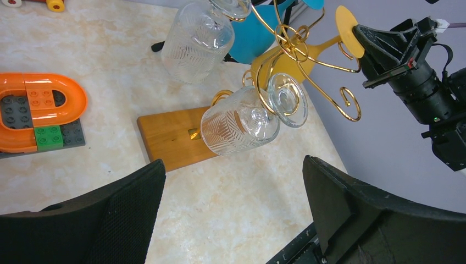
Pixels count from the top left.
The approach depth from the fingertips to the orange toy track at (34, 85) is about 21.6 centimetres.
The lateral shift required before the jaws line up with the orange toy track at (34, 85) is 32.3 centimetres to the left.
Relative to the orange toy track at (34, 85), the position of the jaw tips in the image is lower.
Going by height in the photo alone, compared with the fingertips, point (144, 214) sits lower.
